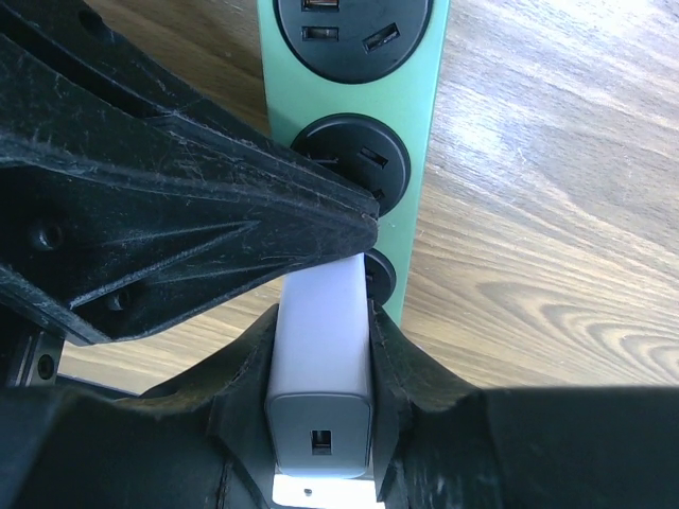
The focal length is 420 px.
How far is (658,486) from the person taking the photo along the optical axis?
0.03 metres

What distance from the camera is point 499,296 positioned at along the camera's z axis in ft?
0.64

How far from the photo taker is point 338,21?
0.10 meters

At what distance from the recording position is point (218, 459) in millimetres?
60

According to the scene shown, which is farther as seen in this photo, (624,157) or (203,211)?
(624,157)

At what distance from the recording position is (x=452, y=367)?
0.780ft

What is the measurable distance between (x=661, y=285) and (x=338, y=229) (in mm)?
161

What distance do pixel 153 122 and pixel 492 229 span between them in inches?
5.23

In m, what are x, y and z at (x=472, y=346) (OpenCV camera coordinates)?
(0.070, 0.047, 0.224)

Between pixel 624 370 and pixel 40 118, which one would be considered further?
pixel 624 370

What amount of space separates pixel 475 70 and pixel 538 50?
18 millimetres

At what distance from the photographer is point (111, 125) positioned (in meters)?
0.07

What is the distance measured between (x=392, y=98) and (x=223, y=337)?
6.76 inches

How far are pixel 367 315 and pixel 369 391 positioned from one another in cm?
3.3

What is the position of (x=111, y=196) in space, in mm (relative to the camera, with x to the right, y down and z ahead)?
(-46, -12, 84)

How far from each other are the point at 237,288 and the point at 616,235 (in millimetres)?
151

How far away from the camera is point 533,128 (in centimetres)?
14.1

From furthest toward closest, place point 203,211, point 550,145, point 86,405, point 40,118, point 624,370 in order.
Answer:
point 624,370 → point 550,145 → point 203,211 → point 40,118 → point 86,405

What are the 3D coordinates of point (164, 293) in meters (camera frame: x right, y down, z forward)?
(-0.049, 0.010, 0.116)

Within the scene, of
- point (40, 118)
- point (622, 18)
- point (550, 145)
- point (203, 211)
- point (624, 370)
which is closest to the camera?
point (40, 118)

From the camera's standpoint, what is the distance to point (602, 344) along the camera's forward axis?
0.21 metres

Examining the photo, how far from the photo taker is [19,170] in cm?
7.3
